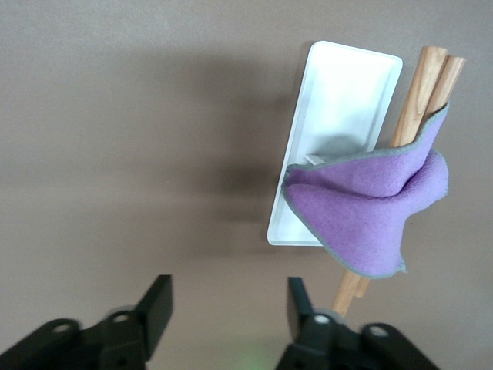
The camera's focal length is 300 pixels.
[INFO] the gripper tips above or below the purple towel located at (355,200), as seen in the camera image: below
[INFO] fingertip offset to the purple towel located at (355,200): 98 millimeters right; 45 millimeters up; 85 millimeters forward
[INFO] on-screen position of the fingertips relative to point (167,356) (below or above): above
